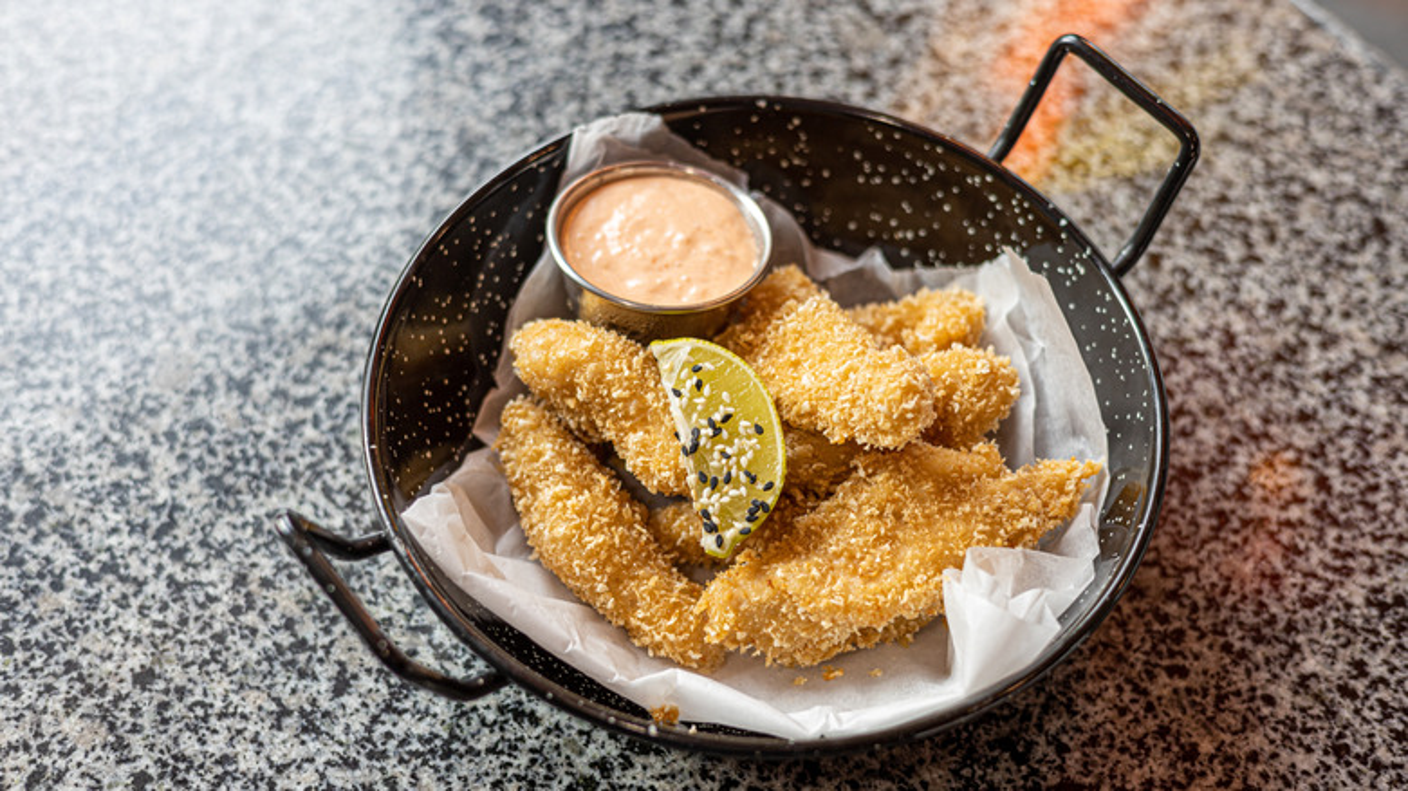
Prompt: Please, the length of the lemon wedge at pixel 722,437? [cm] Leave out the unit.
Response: 5.4

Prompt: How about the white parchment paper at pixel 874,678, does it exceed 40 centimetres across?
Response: No.

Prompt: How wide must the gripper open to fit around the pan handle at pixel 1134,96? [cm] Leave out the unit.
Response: 5.3

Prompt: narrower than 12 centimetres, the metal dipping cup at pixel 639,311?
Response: Yes.

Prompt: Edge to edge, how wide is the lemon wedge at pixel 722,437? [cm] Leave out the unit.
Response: 2.7

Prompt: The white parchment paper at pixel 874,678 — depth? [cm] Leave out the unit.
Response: 37.3

